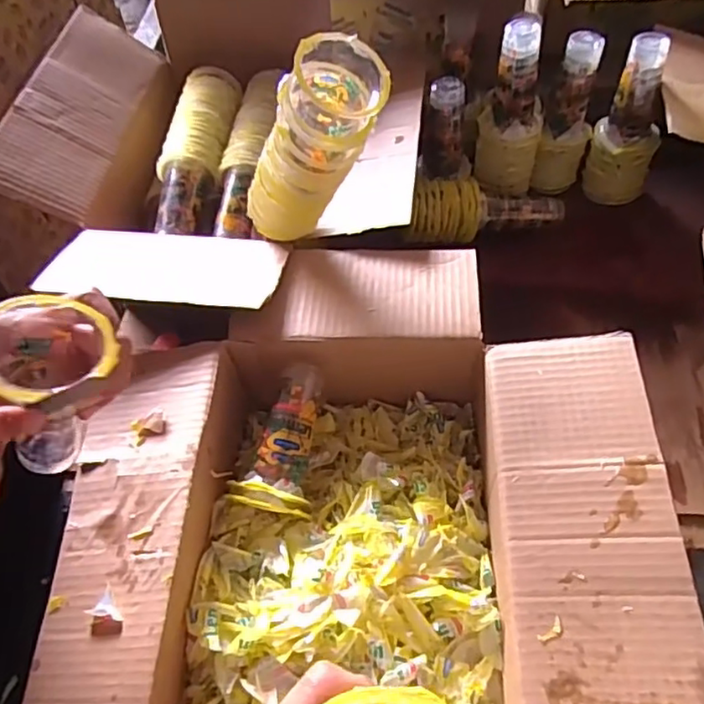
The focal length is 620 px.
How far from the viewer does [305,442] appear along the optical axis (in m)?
0.544

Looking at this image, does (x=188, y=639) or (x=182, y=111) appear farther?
(x=182, y=111)

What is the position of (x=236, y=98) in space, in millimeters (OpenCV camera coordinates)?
(-148, -326, 802)

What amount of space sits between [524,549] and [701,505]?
25.8 centimetres

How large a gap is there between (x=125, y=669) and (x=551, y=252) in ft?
2.138

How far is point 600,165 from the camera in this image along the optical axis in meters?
0.811

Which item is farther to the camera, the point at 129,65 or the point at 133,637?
the point at 129,65

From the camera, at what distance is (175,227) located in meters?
0.701

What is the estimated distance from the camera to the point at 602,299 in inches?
29.44

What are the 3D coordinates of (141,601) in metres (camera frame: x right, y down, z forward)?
(-0.153, 0.180, 0.451)

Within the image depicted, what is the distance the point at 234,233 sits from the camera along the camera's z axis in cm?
70.6

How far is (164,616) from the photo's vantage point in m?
0.436

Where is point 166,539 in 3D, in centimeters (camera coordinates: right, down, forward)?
(-14.0, 14.1, 46.9)

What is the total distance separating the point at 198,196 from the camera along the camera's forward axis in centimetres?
73.5

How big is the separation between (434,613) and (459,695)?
56 millimetres

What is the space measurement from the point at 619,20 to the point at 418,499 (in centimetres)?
81.7

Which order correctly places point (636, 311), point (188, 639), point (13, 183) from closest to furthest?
point (188, 639)
point (13, 183)
point (636, 311)

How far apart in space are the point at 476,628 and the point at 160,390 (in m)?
0.329

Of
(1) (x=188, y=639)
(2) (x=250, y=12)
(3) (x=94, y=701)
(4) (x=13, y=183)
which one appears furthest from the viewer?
(2) (x=250, y=12)

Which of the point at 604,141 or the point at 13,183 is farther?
the point at 604,141

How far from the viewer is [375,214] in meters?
0.637

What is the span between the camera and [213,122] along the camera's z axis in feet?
2.529

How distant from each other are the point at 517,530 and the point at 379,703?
0.275 m
